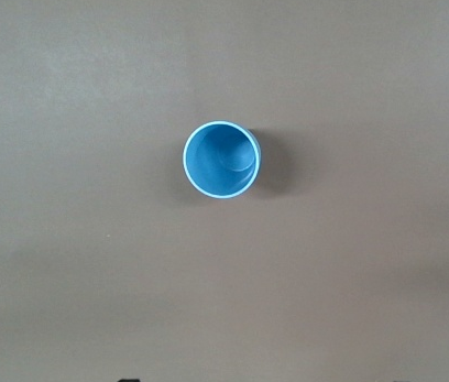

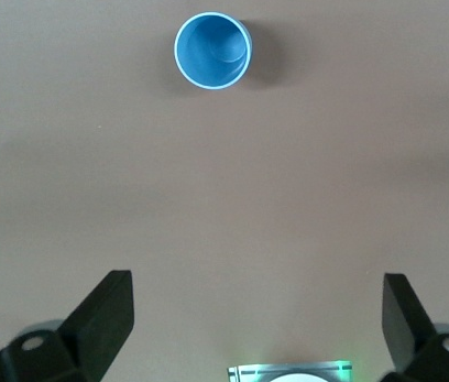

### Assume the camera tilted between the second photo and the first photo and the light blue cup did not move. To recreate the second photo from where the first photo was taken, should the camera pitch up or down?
Down

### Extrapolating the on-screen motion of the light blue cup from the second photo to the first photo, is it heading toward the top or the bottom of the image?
The bottom

